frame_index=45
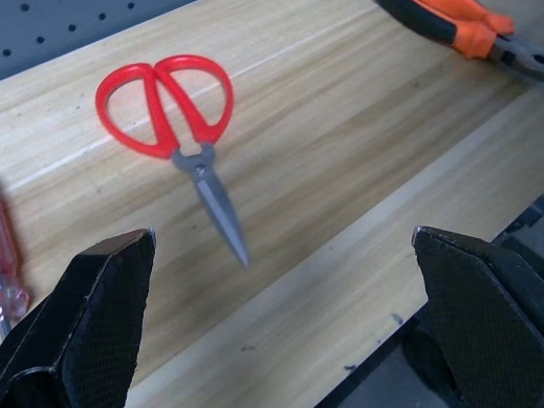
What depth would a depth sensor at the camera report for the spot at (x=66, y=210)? About 0.220 metres.
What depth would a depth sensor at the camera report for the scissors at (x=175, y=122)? About 0.267 metres.
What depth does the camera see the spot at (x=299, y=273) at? About 0.208 metres.
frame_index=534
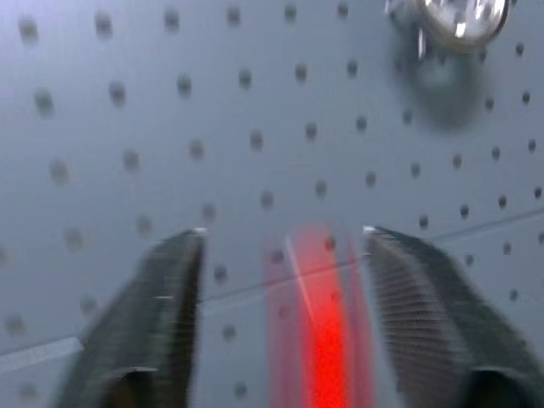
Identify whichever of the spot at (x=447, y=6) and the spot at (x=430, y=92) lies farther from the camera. The spot at (x=430, y=92).
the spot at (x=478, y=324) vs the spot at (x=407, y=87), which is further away The spot at (x=407, y=87).
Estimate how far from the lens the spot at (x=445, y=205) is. About 0.221 metres.
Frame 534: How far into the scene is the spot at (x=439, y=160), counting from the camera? About 0.218 metres.
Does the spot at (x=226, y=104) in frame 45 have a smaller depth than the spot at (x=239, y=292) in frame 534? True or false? False.
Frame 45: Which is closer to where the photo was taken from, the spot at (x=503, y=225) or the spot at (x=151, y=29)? The spot at (x=503, y=225).
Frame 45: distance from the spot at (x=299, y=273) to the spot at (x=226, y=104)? About 0.127 metres.
